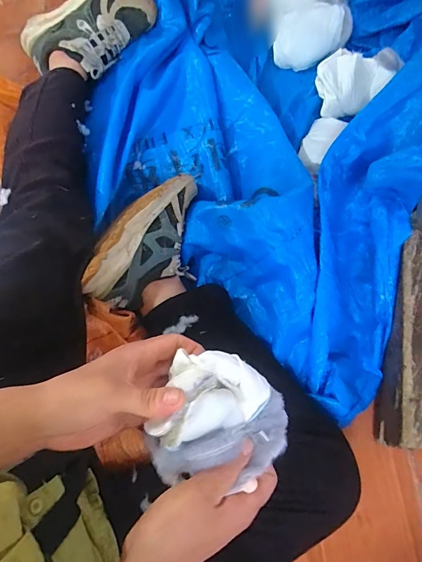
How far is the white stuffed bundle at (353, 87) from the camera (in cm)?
66.4
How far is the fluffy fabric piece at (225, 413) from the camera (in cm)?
28.3
